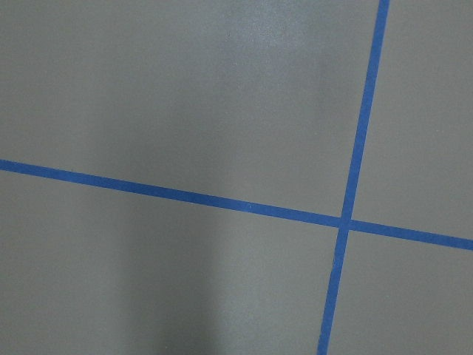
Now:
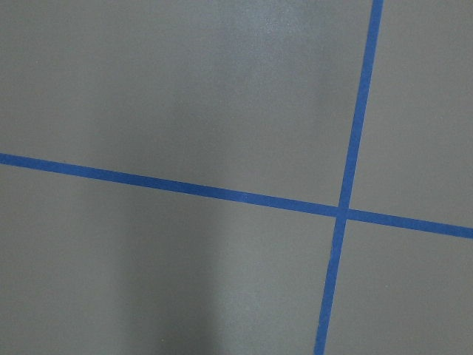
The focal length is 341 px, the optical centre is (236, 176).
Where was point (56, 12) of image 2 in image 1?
[65, 22]
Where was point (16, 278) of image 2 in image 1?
[22, 284]
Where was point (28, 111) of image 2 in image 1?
[36, 119]
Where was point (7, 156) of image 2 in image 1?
[14, 164]
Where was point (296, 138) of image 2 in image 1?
[300, 150]
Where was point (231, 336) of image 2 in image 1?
[234, 344]
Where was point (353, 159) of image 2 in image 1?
[356, 171]
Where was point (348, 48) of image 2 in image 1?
[352, 62]
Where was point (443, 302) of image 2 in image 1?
[443, 312]
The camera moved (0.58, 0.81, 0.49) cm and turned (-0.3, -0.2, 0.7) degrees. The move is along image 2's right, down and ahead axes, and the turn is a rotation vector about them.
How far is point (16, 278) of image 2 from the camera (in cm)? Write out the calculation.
Match in image 1: (22, 284)
Lens distortion: small
With the camera's turn undone = (22, 284) rotated by (0.3, 0.2, -0.7) degrees = (25, 284)
Shift in x = 25 - 16 = 9 px, too small to triangulate
Depth by eye: about 33.5 cm
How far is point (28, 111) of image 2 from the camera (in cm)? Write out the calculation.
Match in image 1: (36, 119)
Lens distortion: small
With the camera's turn undone = (36, 119) rotated by (0.3, 0.2, -0.7) degrees = (37, 120)
Shift in x = 37 - 28 = 9 px, too small to triangulate
Depth by eye: about 33.2 cm
